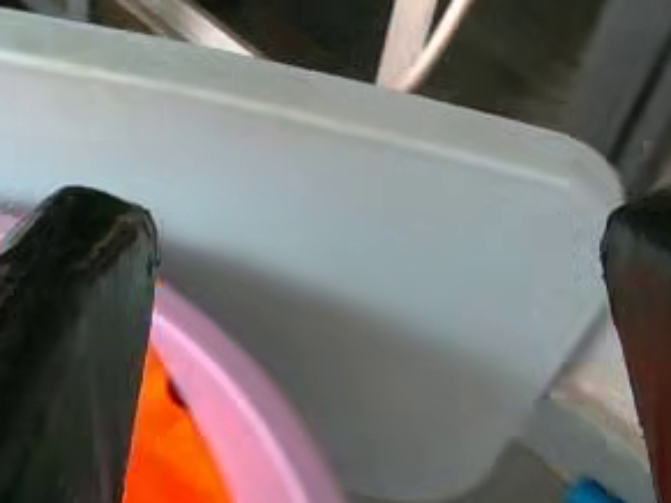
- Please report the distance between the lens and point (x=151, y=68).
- 305 mm
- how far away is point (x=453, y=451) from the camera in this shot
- 396 mm
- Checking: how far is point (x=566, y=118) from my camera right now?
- 729 mm
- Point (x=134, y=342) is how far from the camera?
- 98 mm
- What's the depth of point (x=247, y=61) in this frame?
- 315 mm
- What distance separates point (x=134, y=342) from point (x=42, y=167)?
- 243 mm
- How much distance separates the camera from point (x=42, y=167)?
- 324 mm
